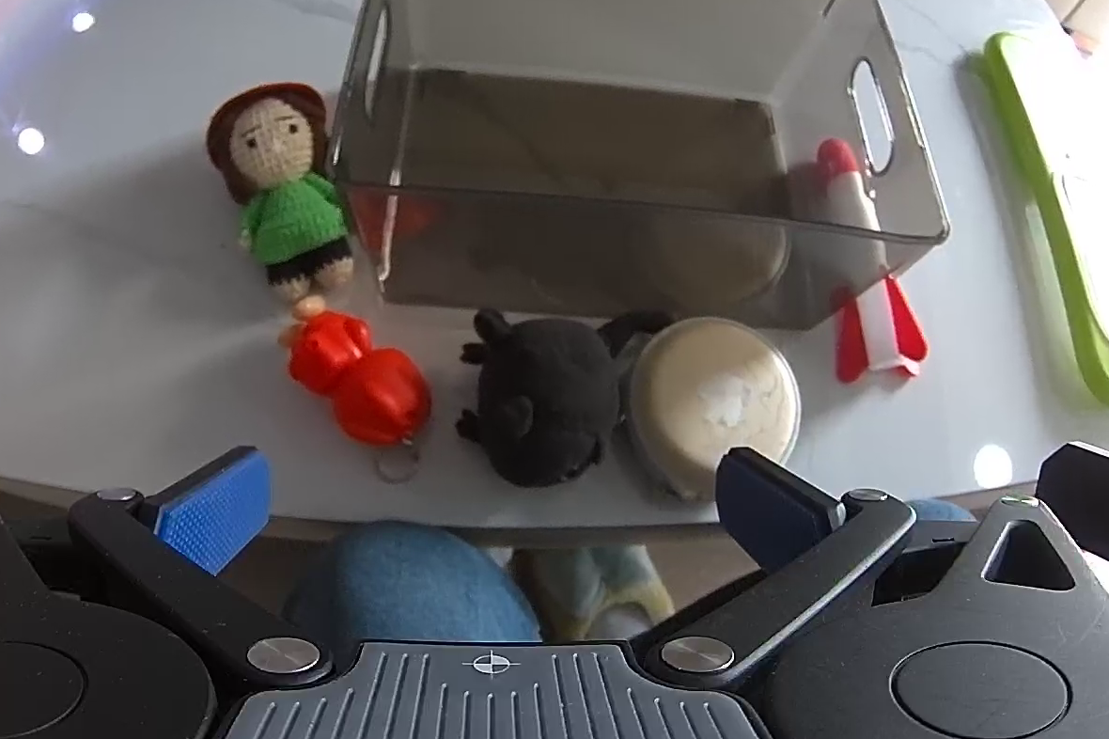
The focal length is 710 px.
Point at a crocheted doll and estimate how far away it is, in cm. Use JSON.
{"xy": [265, 137], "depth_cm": 38.3}
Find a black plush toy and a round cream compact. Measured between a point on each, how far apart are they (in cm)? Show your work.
Black plush toy: at (542, 422), depth ≈ 32.7 cm
Round cream compact: at (710, 388), depth ≈ 35.7 cm
Difference across the image ≈ 9.2 cm
Depth difference = 35.7 - 32.7 = 3.0 cm
Distance = √(difference across the image² + depth difference²) = √(9.2² + 3.0²) = 9.7 cm
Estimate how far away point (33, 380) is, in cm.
37.5
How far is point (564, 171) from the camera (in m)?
0.453
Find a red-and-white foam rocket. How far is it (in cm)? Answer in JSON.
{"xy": [882, 337], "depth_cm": 39.1}
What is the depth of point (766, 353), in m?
0.371
